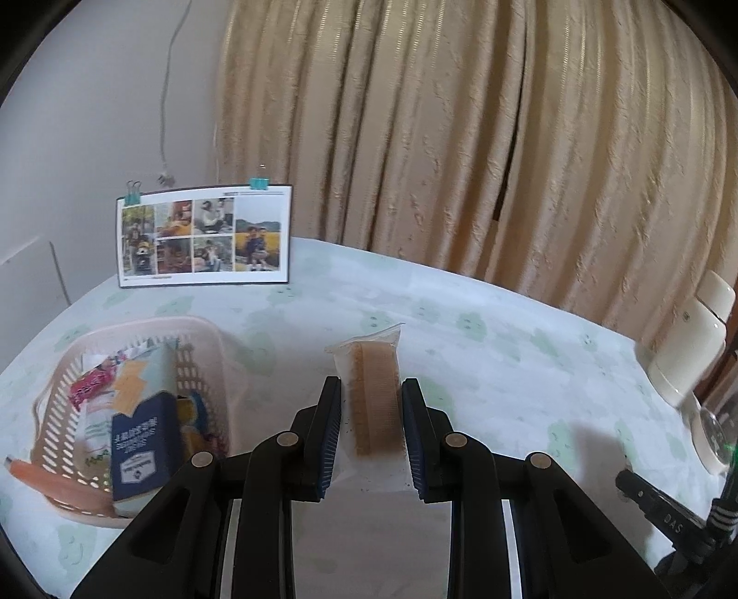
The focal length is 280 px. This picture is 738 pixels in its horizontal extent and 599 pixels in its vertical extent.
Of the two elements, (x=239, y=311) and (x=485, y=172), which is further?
(x=485, y=172)

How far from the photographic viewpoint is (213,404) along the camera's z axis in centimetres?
19.3

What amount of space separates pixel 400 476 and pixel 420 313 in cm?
30.5

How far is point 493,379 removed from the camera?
29.3 centimetres

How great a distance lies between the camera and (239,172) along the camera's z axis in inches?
35.66

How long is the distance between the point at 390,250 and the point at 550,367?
2.174 ft

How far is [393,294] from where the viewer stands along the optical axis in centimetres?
42.0

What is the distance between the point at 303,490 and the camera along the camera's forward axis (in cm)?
6.1

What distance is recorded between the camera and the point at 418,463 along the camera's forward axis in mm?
74

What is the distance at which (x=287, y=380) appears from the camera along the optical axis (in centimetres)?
25.4

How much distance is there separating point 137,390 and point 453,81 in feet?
3.173

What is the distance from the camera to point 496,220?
788mm

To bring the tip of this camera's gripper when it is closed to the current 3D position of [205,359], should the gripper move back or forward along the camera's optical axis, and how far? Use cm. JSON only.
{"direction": "forward", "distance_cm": 6.3}

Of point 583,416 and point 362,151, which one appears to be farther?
point 362,151

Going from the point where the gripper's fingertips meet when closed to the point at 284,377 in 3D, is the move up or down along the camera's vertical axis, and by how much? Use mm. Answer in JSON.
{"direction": "down", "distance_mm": 28}

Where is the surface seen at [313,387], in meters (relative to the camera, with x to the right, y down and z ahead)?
(-0.053, 0.071, 0.253)

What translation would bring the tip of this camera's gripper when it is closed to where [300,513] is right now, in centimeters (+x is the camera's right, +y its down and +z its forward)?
(-4.7, 10.3, 2.3)

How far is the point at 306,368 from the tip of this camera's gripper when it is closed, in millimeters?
157

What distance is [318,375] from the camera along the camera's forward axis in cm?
26.7

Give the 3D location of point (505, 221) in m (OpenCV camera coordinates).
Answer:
(0.423, -0.281, 0.782)

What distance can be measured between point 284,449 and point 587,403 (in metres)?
0.374

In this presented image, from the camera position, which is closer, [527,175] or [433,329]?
[433,329]

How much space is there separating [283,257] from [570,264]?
2.845 ft

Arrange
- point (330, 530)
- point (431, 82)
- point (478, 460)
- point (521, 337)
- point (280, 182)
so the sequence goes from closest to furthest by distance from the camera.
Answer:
point (478, 460) → point (330, 530) → point (521, 337) → point (431, 82) → point (280, 182)

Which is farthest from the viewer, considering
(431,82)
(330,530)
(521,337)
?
(431,82)

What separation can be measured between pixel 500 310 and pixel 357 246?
57.0 cm

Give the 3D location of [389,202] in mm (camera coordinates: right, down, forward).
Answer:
(58, -318, 779)
